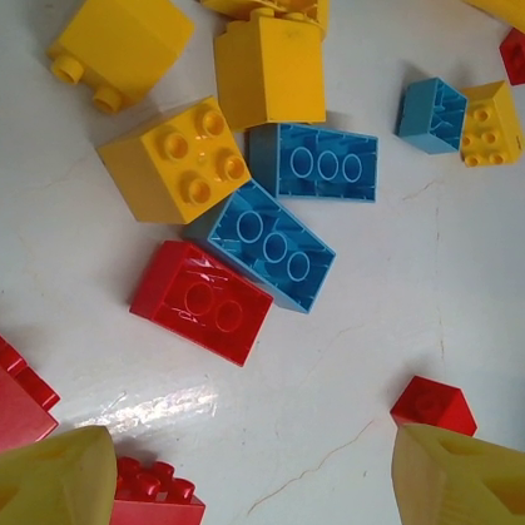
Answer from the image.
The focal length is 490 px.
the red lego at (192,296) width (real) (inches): 1.2
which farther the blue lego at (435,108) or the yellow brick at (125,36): blue lego
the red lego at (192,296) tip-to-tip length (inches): 2.0
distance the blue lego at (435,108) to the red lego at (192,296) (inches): 7.2
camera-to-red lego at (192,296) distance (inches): 7.3
